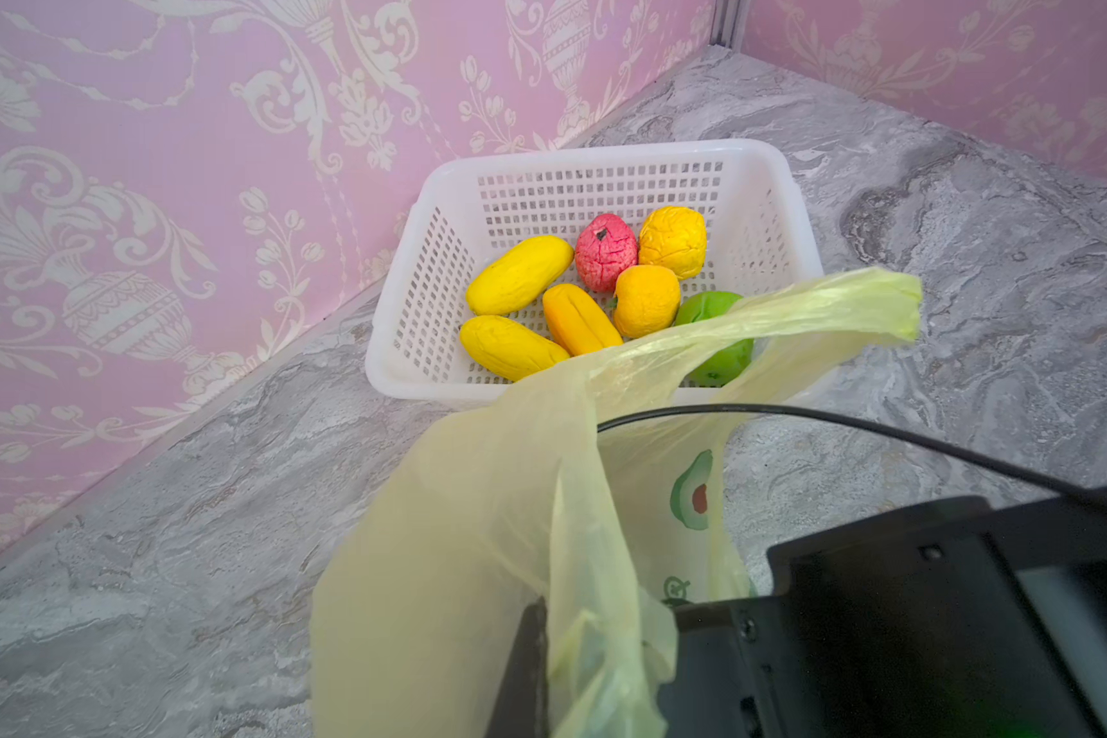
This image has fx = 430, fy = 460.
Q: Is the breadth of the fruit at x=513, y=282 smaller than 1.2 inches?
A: nope
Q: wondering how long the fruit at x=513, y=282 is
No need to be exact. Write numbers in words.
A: five inches
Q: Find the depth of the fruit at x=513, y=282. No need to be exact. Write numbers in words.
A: seventeen inches
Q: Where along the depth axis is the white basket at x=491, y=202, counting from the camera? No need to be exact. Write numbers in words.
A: eighteen inches
